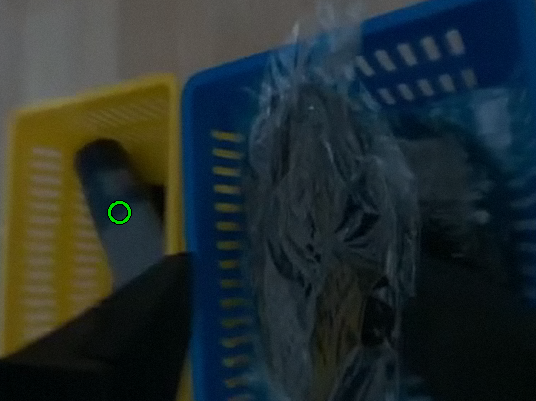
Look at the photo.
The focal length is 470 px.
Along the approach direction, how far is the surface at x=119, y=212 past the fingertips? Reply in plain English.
Moving straight along its axis, the tool tip reaches the level of the surface at x=119, y=212 after 10.0cm.
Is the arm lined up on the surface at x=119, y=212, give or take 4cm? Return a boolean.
false
